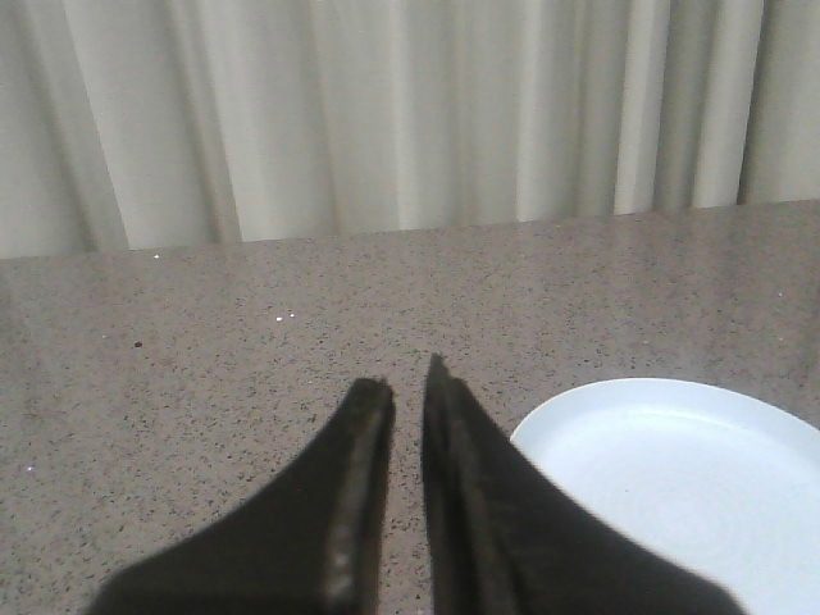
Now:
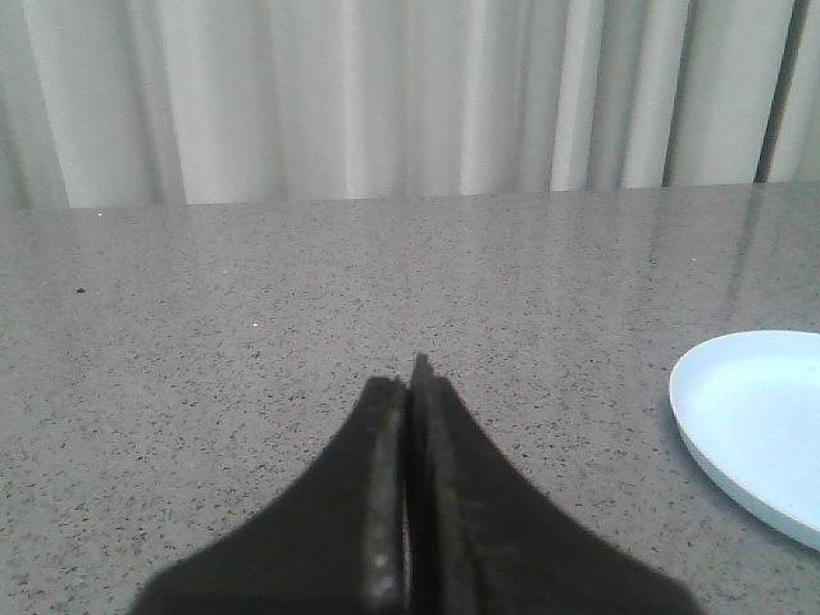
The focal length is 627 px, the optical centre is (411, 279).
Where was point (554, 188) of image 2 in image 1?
[618, 212]
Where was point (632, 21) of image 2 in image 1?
[700, 31]
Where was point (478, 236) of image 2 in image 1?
[538, 270]
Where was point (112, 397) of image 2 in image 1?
[166, 466]
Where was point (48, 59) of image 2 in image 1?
[103, 106]
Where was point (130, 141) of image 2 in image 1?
[185, 182]
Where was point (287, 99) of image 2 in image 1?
[337, 133]
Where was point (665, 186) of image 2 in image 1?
[741, 204]
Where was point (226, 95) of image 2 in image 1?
[276, 132]
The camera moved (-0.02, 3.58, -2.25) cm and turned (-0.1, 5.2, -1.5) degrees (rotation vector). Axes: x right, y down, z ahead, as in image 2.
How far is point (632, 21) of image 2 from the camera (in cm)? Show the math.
In image 1: (700, 31)
Lens distortion: small
Corrected for the turn = (700, 31) rotated by (0.1, -5.2, 1.5) degrees = (640, 46)
Disparity in y = 46 - 21 = 25 px
Pixels from centre = 46 - 279 = -233 px
Depth = (focal length × move down - pixels from centre × move ahead) / disparity = (627 × 3.58 - (-233) × (-2.25)) / 25 = (2244.66 - 524.25) / 25 = 1720.41 / 25 = 68.8 cm
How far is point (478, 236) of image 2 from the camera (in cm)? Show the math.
In image 1: (538, 270)
Lens distortion: small
Corrected for the turn = (538, 270) rotated by (0.1, -5.2, 1.5) degrees = (480, 272)
Disparity in y = 272 - 236 = 36 px
Pixels from centre = 272 - 279 = -7 px
Depth = (focal length × move down - pixels from centre × move ahead) / disparity = (627 × 3.58 - (-7) × (-2.25)) / 36 = (2244.66 - 15.75) / 36 = 2228.91 / 36 = 61.9 cm
